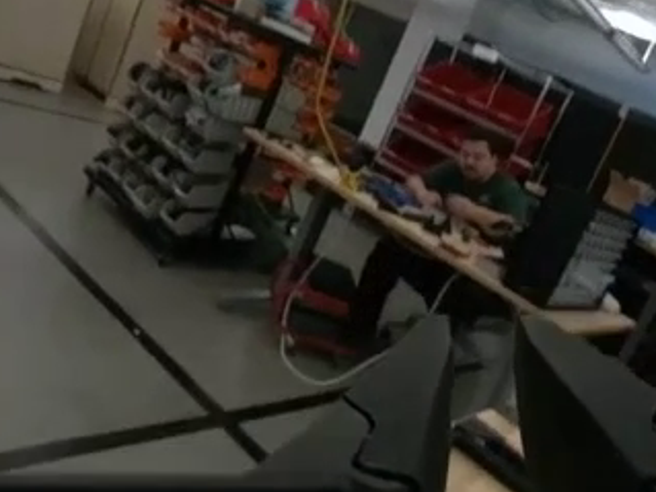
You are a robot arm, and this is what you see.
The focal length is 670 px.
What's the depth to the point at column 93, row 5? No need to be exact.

~19 feet

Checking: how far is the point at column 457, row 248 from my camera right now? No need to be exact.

~8 feet

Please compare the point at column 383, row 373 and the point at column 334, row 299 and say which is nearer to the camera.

the point at column 383, row 373

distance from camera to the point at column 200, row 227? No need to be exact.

~12 feet

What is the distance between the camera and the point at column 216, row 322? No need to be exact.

~10 feet

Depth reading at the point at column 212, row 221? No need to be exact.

~12 feet

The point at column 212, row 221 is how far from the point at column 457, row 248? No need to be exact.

~5 feet

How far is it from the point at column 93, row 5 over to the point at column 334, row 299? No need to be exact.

~13 feet

